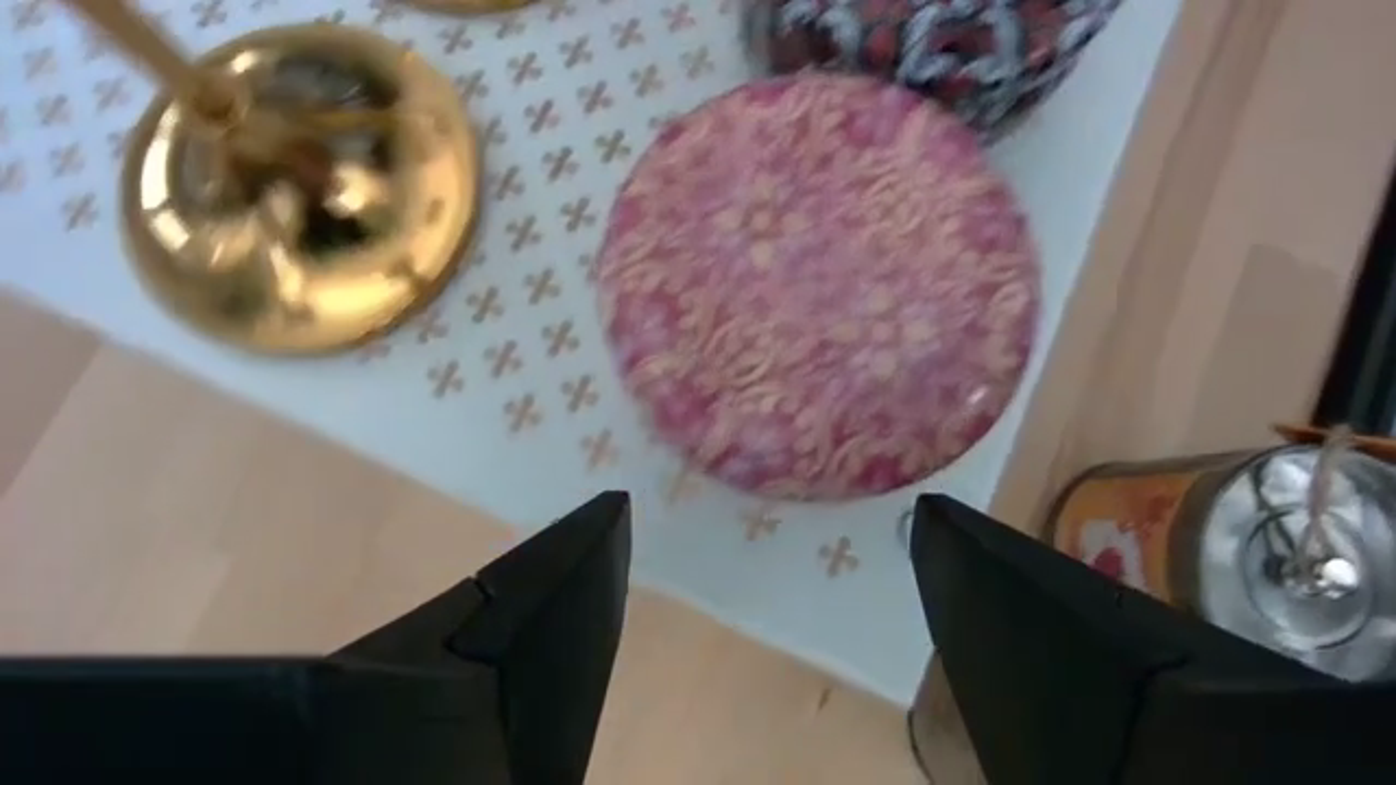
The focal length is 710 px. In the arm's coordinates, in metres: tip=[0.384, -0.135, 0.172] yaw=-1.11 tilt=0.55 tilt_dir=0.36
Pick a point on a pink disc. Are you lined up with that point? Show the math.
Pink disc: pixel (819, 284)
Going straight down, the gripper lands at: (751, 525)
Gap right in the image ~ 0.004 m
Gap up in the image ~ 0.031 m
Image right, in the arm's axes = (cos(yaw), sin(yaw)) = (cos(-1.11), sin(-1.11)) = (0.445, -0.896)
Image up, in the arm's axes = (-sin(yaw), cos(yaw)) = (0.896, 0.445)
Move = gap right * image right + gap up * image up = 0.004 * (0.445, -0.896) + 0.031 * (0.896, 0.445) = (0.030, 0.010) m
New position = tip + move = (0.384, -0.135) + (0.030, 0.010) = (0.414, -0.125) m
Distance to move = sqrt(0.030**2 + 0.010**2) = 0.032 m
Lined up (within 0.02 m)? 0.032 >= 0.02, so no
